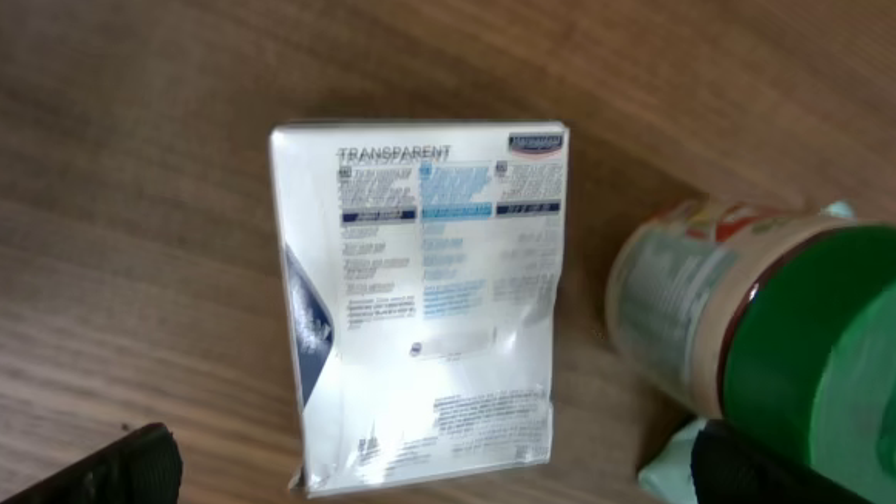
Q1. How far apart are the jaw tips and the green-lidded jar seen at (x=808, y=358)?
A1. approx. 0.078 metres

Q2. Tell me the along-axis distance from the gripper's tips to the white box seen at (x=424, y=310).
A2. approx. 0.054 metres

